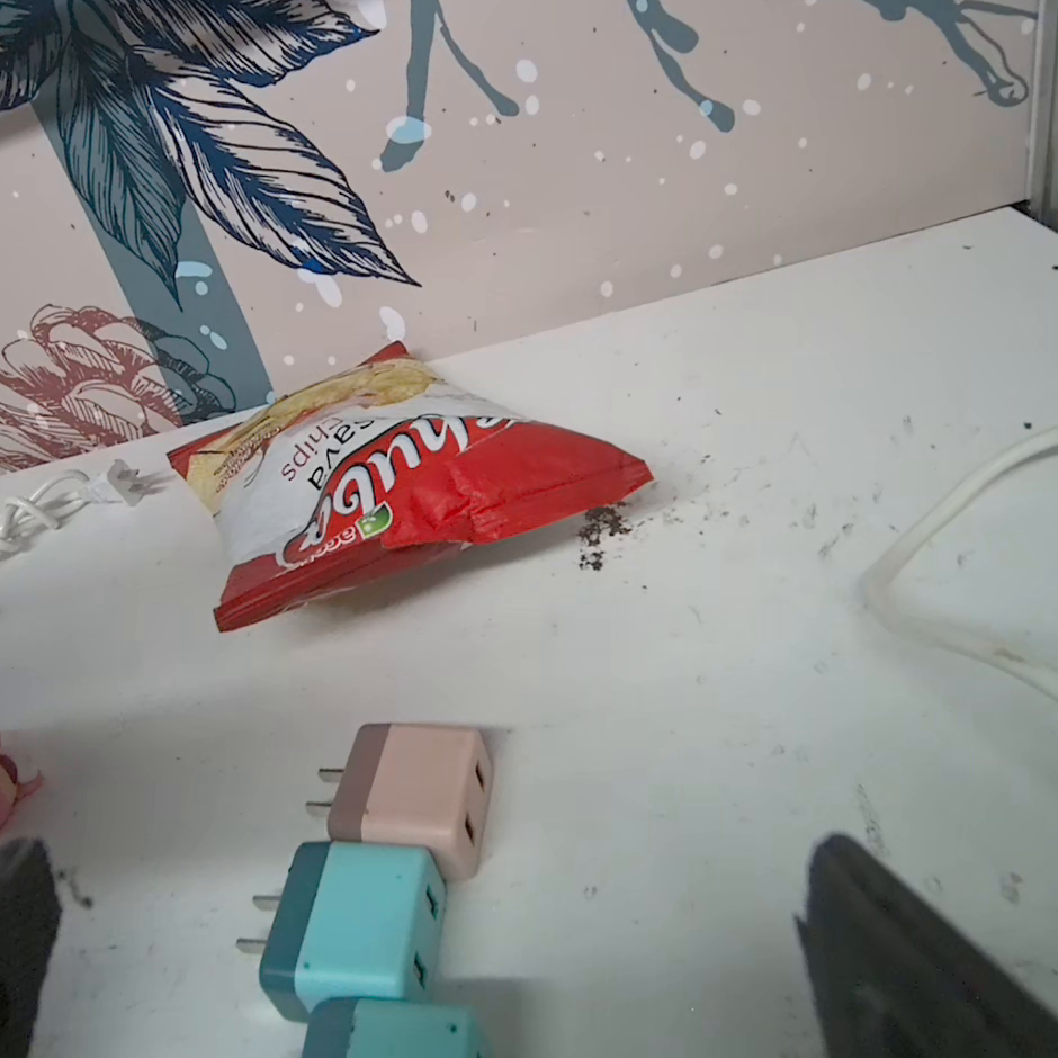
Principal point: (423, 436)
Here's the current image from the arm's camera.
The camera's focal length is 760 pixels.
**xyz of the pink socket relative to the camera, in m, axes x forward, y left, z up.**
[0.245, 0.005, -0.107]

